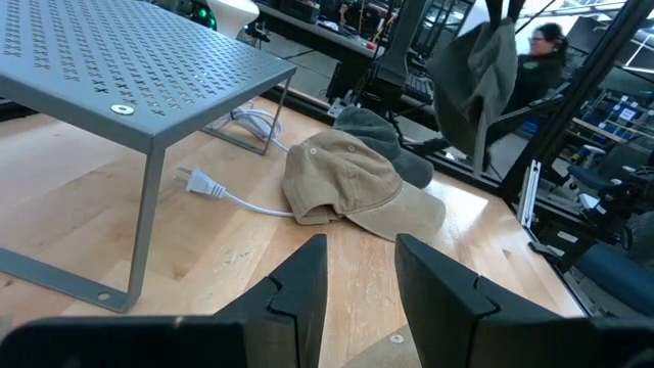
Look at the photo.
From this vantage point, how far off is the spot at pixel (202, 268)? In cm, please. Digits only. 27.6
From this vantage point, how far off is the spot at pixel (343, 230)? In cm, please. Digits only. 40.0
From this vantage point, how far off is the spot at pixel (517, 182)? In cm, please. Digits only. 74.7
